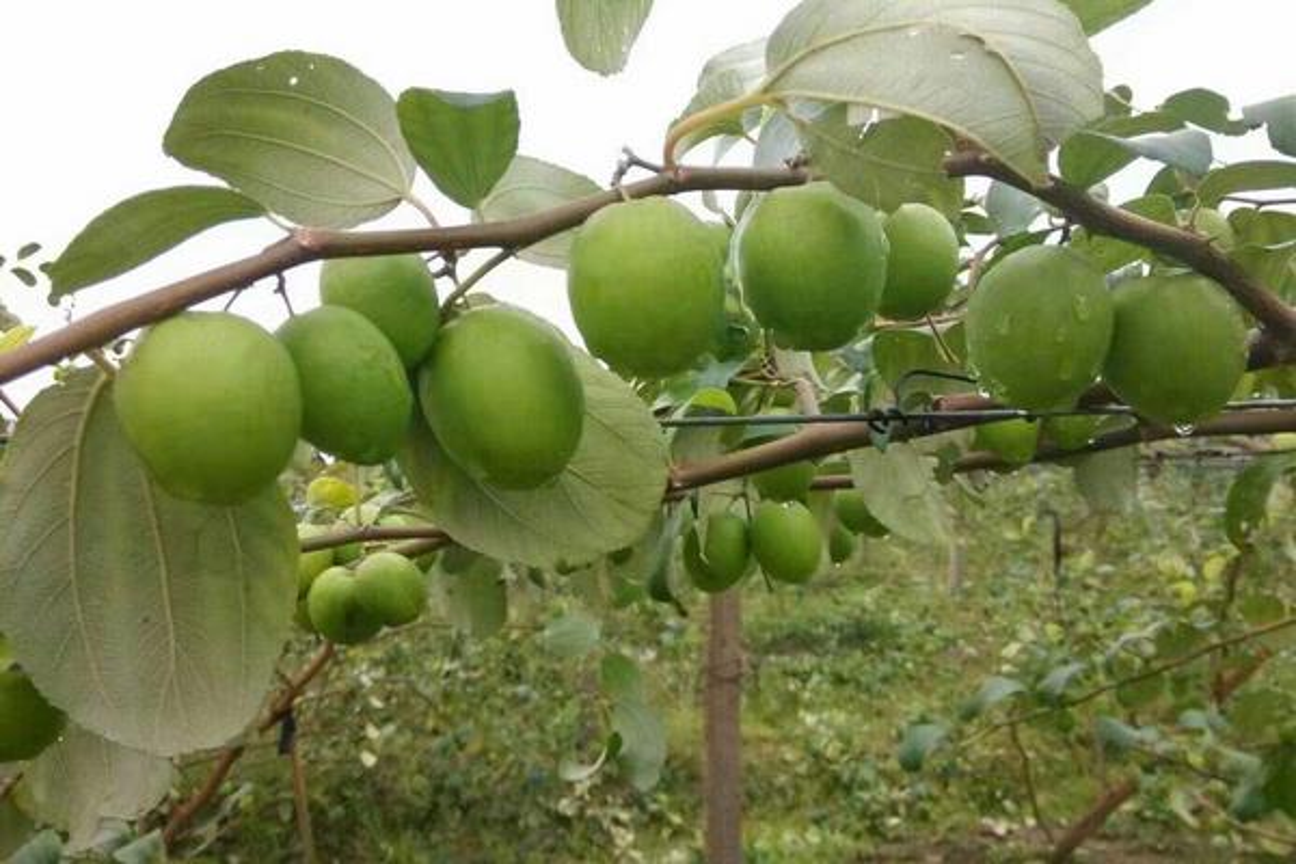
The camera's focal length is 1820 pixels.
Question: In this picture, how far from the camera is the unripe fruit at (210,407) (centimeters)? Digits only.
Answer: 41.6

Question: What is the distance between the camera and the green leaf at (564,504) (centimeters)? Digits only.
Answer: 51.5

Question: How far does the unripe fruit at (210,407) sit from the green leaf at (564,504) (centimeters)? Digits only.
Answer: 12.8

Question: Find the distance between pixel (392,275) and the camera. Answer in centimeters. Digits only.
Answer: 46.9

